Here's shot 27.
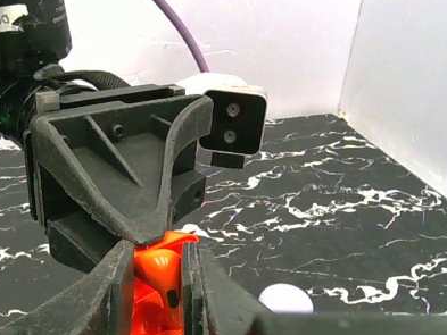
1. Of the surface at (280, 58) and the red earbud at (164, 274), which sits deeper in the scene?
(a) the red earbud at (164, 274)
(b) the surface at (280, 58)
b
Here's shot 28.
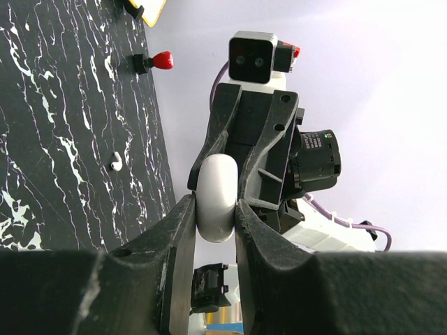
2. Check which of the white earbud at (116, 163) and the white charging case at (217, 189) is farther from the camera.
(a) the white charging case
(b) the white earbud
b
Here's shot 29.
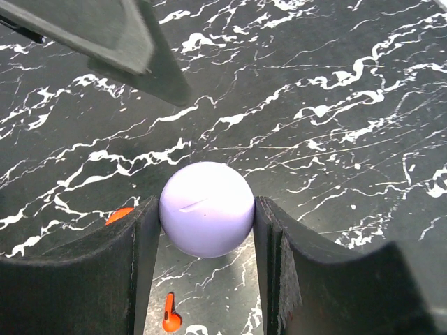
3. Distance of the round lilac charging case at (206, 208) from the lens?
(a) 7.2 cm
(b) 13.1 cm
b
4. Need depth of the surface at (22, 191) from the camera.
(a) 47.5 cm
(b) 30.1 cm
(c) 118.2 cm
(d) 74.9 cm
b
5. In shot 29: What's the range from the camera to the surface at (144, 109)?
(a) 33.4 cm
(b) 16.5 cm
a
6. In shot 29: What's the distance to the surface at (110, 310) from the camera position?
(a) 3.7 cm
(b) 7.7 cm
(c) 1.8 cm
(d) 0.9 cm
b
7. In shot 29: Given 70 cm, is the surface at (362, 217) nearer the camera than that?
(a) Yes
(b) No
a
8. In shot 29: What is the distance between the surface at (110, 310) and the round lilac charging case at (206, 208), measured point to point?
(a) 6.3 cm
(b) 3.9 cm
a
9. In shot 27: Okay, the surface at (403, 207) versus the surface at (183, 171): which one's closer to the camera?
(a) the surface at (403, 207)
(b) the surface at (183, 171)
b
